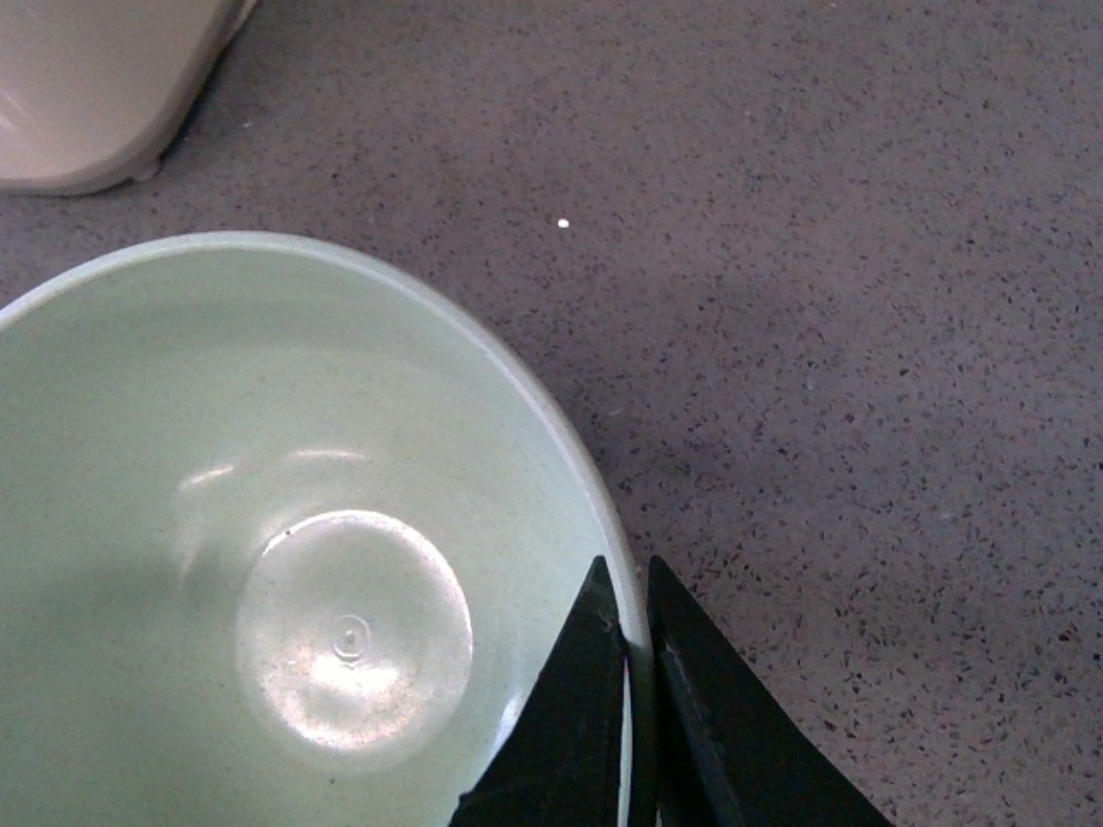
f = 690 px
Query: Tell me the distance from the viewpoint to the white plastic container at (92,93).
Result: 23.3 centimeters
